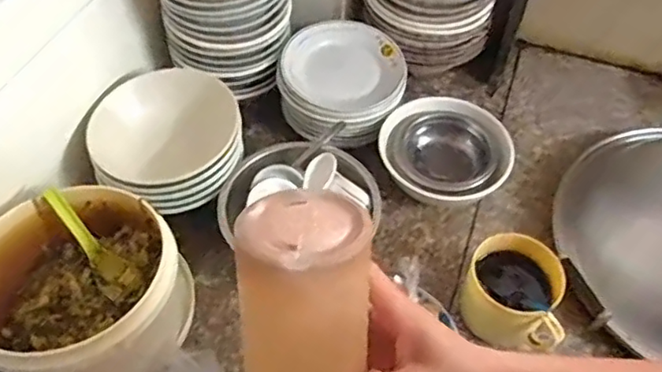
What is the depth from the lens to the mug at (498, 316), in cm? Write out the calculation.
Edges: (512, 232), (512, 349)
True size across the line of sight ≈ 13.2 cm
Apparent size = 349 - 232 = 117 px
Focal length ≈ 610 px
Distance = focal length × true size / apparent size = 610 × 13.2 / 117 = 68.8 cm
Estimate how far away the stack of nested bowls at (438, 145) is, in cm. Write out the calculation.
Edges: (378, 151), (515, 151)
True size across the line of sight ≈ 18.2 cm
Apparent size = 515 - 378 = 137 px
Distance = focal length × true size / apparent size = 610 × 18.2 / 137 = 81.0 cm
